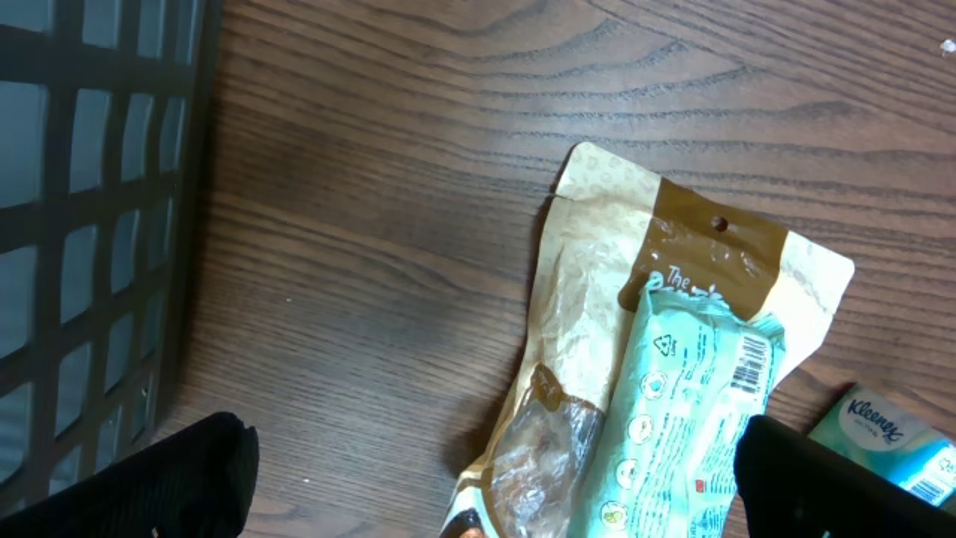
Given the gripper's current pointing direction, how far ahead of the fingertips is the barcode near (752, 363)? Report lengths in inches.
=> approx. 4.0 inches
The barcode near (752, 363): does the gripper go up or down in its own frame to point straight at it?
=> down
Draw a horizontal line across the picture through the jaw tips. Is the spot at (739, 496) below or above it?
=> below
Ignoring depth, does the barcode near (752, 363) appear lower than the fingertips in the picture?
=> no
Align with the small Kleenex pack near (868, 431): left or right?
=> right
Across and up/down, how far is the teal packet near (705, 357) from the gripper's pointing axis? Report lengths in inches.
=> right: 3.8 inches, down: 2.0 inches
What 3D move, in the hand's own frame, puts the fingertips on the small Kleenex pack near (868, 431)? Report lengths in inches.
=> right: 7.4 inches, down: 3.9 inches, forward: 4.1 inches
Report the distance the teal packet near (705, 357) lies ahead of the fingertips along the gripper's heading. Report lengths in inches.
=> approx. 3.8 inches
